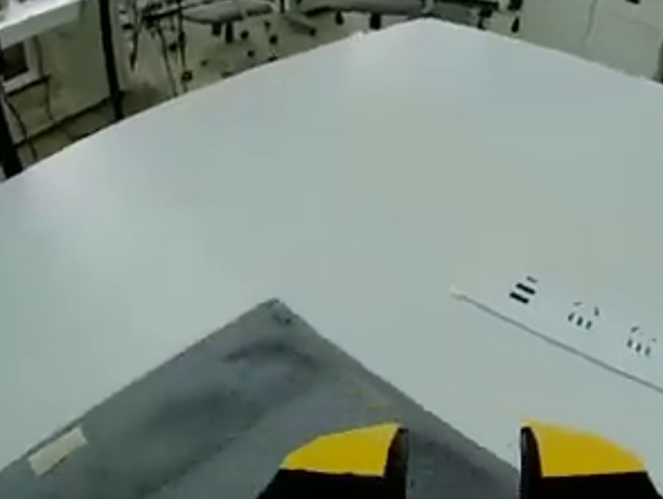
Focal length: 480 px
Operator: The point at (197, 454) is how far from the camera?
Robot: Approximately 22.3cm.
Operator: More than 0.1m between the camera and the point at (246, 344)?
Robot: Yep.
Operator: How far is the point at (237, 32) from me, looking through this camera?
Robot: Approximately 324.5cm.
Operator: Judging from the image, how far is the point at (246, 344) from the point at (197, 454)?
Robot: Approximately 7.6cm.
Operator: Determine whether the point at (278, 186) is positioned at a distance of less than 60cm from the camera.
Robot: Yep.
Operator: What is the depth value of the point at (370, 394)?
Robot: Approximately 24.6cm.
